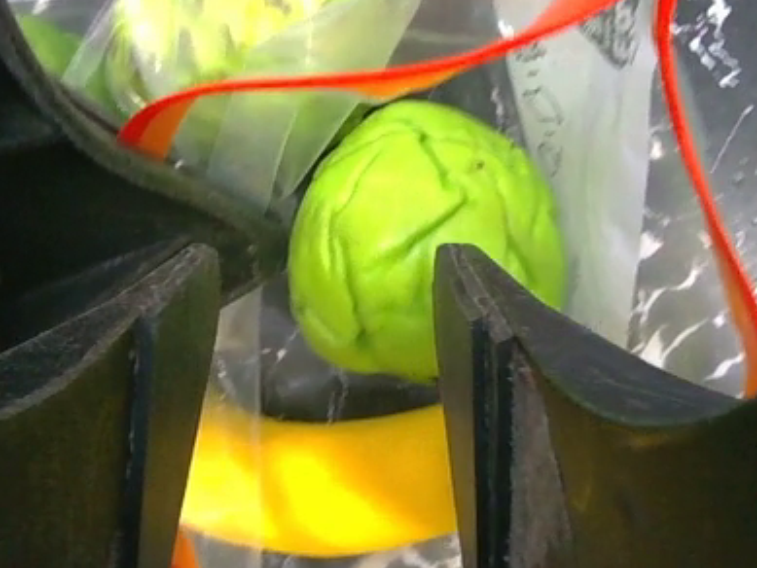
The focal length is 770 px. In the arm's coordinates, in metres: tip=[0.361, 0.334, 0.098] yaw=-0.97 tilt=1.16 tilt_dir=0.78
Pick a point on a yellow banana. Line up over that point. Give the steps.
Yellow banana: at (290, 487)
Spot straight below the gripper: (352, 267)
Offset right in the image ~ -0.028 m
Offset up in the image ~ -0.050 m
Image right, in the arm's axes = (cos(yaw), sin(yaw)) = (cos(-0.97), sin(-0.97)) = (0.565, -0.825)
Image up, in the arm's axes = (-sin(yaw), cos(yaw)) = (0.825, 0.565)
Move = offset right * image right + offset up * image up = -0.028 * (0.565, -0.825) + (-0.050) * (0.825, 0.565) = (-0.057, -0.005) m
New position = tip + move = (0.361, 0.334) + (-0.057, -0.005) = (0.304, 0.329) m
Length of the move = sqrt((-0.057)**2 + (-0.005)**2) = 0.057 m
Already lined up (within 0.02 m)? 0.057 >= 0.02, so no
